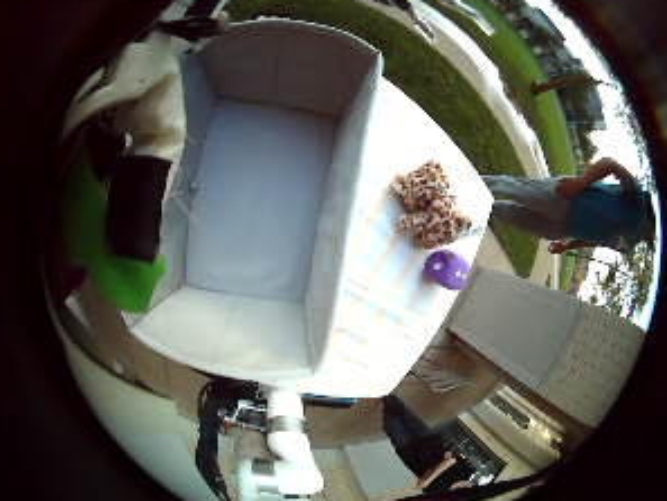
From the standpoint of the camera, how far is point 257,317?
222 millimetres

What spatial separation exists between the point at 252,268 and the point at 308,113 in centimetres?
26.7

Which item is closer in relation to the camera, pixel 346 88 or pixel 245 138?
pixel 346 88

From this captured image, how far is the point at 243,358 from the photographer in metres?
0.15

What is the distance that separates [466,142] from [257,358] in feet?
6.44

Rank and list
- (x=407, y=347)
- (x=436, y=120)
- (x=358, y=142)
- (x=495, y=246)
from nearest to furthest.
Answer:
1. (x=358, y=142)
2. (x=407, y=347)
3. (x=436, y=120)
4. (x=495, y=246)

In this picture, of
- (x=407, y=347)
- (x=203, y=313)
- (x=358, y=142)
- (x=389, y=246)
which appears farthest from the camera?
(x=407, y=347)

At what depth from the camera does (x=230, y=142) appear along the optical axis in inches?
8.25

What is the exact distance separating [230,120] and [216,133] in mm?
31

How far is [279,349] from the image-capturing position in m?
0.18

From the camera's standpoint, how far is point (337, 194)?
0.16m

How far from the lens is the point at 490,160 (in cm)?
120.7

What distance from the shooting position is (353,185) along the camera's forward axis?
0.395ft

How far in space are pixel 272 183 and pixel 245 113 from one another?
0.13 meters

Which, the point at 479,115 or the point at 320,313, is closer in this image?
the point at 320,313

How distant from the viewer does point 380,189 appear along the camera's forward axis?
0.29 m

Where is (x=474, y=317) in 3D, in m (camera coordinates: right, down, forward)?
(1.394, 0.725, 1.311)

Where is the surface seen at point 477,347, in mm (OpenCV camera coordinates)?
(1323, 970, 1146)

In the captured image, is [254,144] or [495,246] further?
[495,246]

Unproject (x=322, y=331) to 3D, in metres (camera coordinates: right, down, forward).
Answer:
(-0.011, 0.076, 0.153)

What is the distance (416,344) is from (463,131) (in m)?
1.81

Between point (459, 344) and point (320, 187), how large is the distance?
2.33 meters

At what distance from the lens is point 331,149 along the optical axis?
24.4 centimetres
